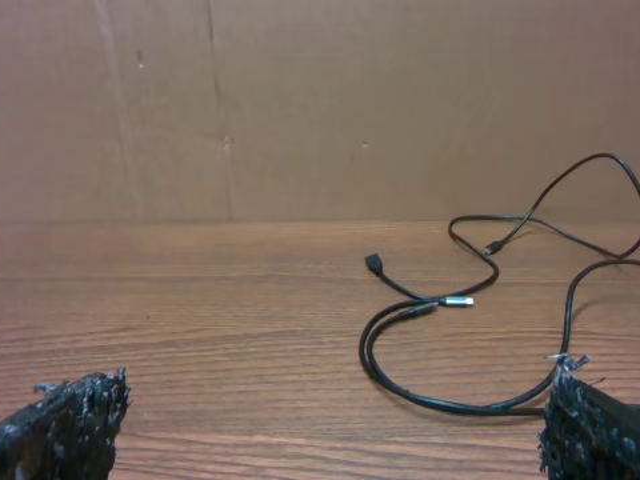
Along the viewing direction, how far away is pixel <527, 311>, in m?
~0.414m
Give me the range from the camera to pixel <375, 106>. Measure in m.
~0.561m
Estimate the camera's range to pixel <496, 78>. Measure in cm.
~53.2cm
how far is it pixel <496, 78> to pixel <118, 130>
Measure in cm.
~50.9cm
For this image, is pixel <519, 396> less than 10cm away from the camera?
no
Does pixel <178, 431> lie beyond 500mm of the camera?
no
